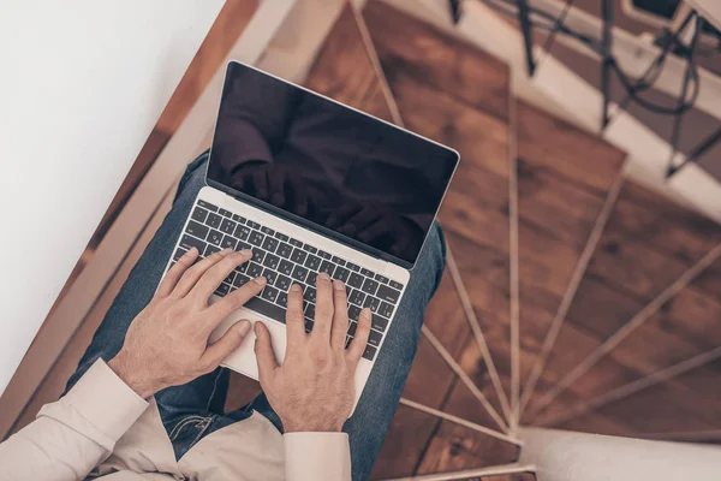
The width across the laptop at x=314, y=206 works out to 350 millimeters.
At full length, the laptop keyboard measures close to 262 millimeters.
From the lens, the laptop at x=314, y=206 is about 1037 millimeters away.
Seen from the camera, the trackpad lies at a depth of 1038 millimeters.
